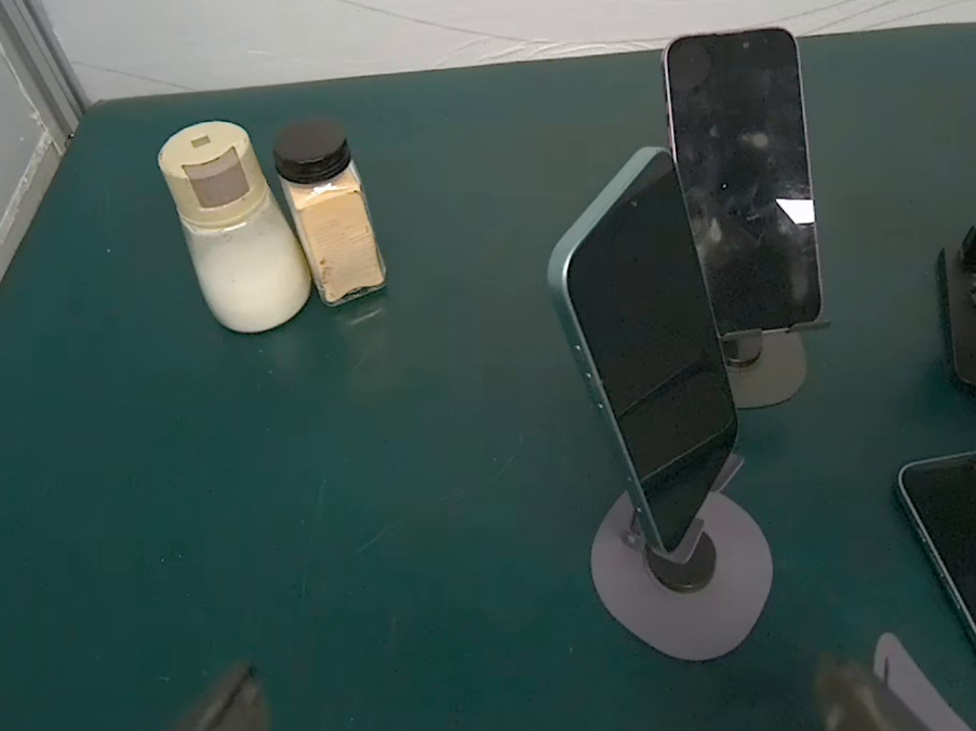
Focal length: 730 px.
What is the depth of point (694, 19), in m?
0.672
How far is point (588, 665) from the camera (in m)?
0.326
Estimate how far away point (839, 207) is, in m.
0.520
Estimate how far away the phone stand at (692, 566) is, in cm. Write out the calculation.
Actual span: about 8.6 cm
Endpoints: (600, 597), (766, 542)
Span in pixels = sqrt((766 - 600)^2 + (597 - 542)^2) = 175 px
Distance = focal length * actual span / span in pixels = 730 * 8.6 / 175 = 35.9 cm
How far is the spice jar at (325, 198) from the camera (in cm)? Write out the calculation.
Actual span: about 10.8 cm
Endpoints: (301, 121), (356, 296)
Span in pixels = sqrt((356 - 301)^2 + (296 - 121)^2) = 183 px
Distance = focal length * actual span / span in pixels = 730 * 10.8 / 183 = 43.1 cm
